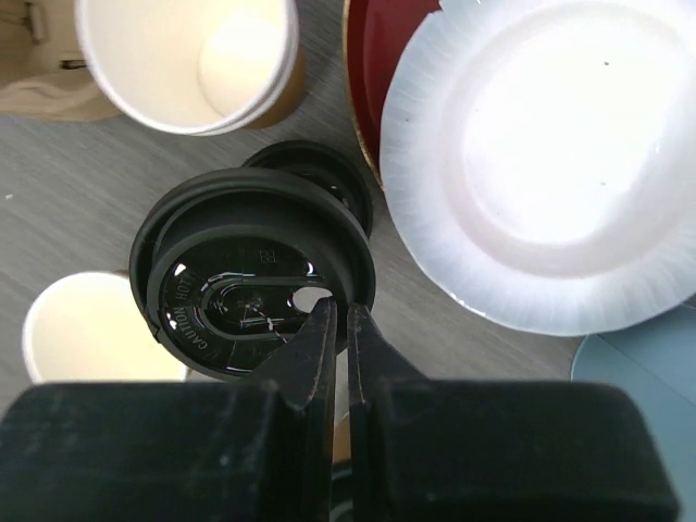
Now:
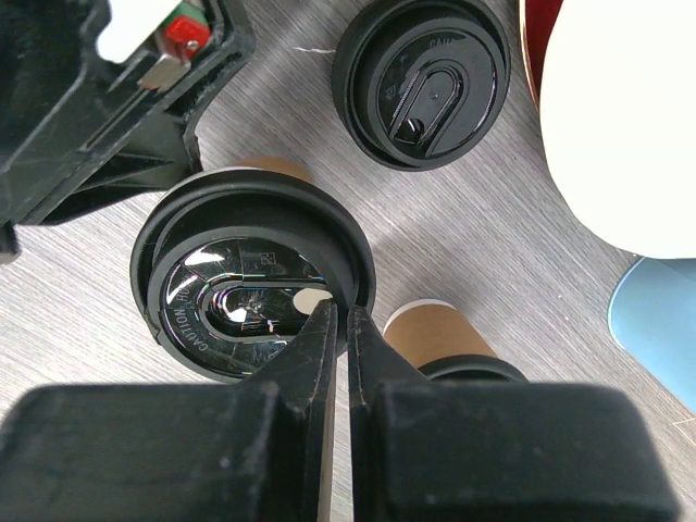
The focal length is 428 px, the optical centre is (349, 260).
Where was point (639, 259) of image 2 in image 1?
[584, 338]
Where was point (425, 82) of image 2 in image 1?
hidden
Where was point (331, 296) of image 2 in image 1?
moved
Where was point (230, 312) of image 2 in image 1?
moved
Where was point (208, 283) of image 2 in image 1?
moved
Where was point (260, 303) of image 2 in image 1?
moved
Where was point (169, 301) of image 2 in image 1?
moved
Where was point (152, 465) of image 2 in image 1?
on the gripper
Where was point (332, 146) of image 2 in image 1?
hidden
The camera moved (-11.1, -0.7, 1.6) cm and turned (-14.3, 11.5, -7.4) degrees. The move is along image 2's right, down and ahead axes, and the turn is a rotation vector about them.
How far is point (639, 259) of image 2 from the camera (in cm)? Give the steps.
Same point in image 1: (584, 338)
Lens distortion: small
Without the rotation = (584, 338) rotated by (14.3, -11.5, 7.4) degrees = (475, 250)
Disparity in x = 475 - 639 = -164 px
Pixels from centre = 475 - 349 = 126 px
Depth = (focal length × move right - pixels from centre × move ahead) / disparity = (428 × (-11.1) - 126 × 1.6) / (-164) = (-4750.8 - 201.6) / (-164) = -4952.4 / (-164) = 30.2 cm
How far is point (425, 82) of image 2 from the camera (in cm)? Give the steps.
Same point in image 1: hidden, so can't triangulate
Estimated depth ≈ 20.2 cm
